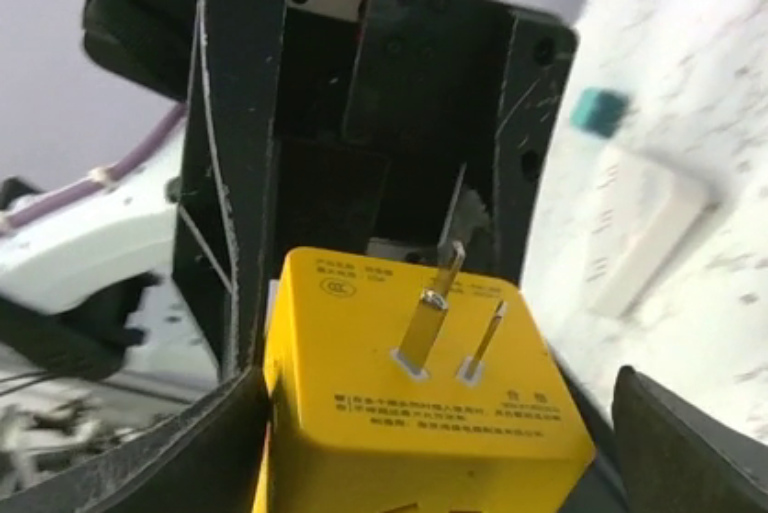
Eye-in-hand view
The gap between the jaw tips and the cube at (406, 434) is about 2cm.
